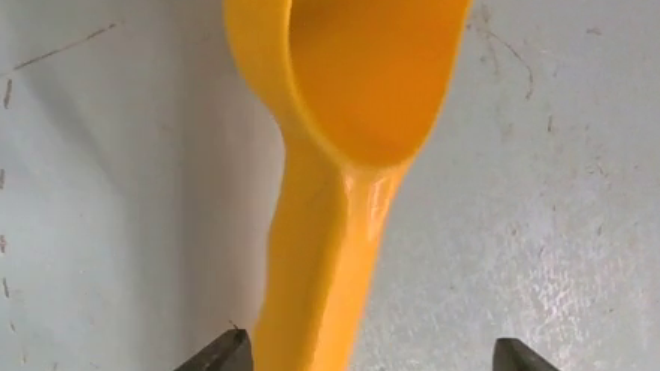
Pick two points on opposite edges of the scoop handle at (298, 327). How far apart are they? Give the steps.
Real size ≈ 2.5 cm
Opposite edges: (260, 317), (352, 343)
Size in pixels = √((352 − 260)² + (343 − 317)²) = 96 px
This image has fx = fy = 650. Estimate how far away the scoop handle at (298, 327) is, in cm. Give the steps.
Distance = focal length × real size ÷ size in pixels = 650 × 2.5 ÷ 96 = 16.9 cm
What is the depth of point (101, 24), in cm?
14.8
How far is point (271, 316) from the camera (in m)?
0.165
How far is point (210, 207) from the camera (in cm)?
17.7
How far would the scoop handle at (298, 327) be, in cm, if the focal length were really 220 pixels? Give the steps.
Distance = focal length × real size ÷ size in pixels = 220 × 2.5 ÷ 96 = 5.7 cm
